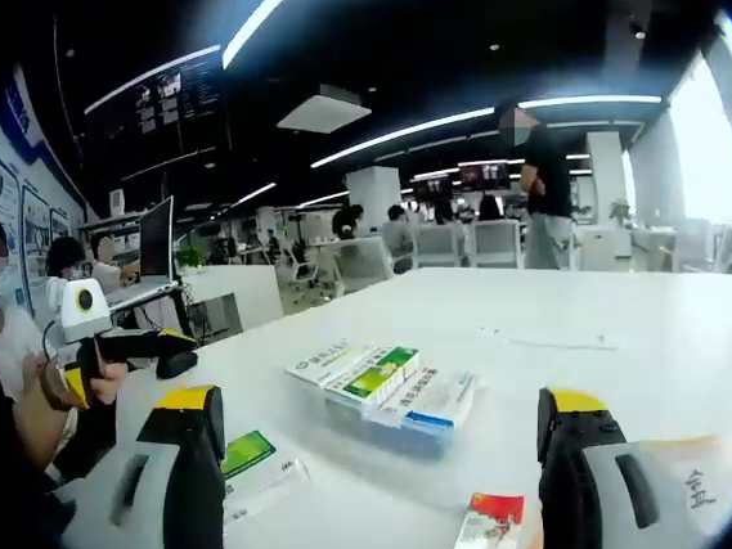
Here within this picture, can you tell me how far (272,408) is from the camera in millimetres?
318

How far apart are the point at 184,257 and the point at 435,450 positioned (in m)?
2.916

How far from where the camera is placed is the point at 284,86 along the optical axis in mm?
2474

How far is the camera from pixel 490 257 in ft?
7.446

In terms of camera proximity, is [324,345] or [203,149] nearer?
[324,345]

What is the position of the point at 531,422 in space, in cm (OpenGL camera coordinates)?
(17.4, -15.9, -21.9)

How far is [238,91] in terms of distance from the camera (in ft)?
7.595

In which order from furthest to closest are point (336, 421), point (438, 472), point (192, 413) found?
point (336, 421) > point (438, 472) > point (192, 413)

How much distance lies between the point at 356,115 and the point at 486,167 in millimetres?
1790

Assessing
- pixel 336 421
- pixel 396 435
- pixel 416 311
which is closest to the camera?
pixel 396 435

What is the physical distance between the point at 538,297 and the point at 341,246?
1.398 m

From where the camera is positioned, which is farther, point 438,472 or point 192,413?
point 438,472

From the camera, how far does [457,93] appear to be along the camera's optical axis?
2.934m

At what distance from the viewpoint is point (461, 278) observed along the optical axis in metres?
0.905

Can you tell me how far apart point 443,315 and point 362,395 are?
1.247 ft

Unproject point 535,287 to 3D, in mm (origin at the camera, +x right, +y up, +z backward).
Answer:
(483, -38, -670)

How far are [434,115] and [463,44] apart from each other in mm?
1642

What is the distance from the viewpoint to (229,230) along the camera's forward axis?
16.032 feet

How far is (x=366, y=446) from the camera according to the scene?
0.239 metres

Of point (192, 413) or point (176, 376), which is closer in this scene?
point (192, 413)

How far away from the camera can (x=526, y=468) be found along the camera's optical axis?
6.43 inches

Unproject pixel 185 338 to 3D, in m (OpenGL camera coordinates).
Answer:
(-0.199, -0.071, -0.247)

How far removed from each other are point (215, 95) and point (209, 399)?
823 mm
